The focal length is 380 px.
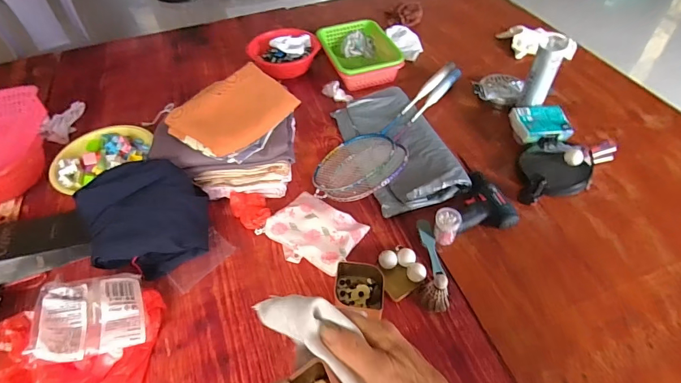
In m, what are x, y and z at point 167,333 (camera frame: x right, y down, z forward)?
(-0.341, 0.280, 0.755)

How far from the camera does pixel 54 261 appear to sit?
0.85 meters

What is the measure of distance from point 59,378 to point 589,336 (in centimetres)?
95.5

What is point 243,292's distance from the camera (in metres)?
0.81

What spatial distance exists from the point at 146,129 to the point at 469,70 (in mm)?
1058

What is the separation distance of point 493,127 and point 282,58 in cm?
70.9

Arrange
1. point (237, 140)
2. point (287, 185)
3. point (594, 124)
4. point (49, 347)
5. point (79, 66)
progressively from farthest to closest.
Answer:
point (79, 66), point (594, 124), point (287, 185), point (237, 140), point (49, 347)

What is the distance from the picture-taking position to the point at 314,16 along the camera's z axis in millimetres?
1586

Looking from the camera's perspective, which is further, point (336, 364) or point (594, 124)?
point (594, 124)

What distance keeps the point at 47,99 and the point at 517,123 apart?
1473mm

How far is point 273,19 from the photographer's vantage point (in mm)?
1673

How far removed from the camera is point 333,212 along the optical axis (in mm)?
889

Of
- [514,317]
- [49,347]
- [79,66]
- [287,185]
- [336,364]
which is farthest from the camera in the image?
[79,66]

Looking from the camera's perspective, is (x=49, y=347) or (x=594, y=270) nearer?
(x=49, y=347)

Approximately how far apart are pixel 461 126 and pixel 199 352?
2.951 feet

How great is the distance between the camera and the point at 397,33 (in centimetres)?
140.1

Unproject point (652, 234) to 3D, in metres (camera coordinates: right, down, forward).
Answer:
(0.706, 0.098, 0.869)

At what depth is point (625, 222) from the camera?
879 mm

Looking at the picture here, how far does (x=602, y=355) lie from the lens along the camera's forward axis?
2.320ft

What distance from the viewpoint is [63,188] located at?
3.106ft

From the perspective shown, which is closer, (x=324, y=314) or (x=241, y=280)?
(x=324, y=314)

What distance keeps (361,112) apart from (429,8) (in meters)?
0.70

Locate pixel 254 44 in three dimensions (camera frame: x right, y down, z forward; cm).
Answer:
(-30.0, -51.1, 133.7)
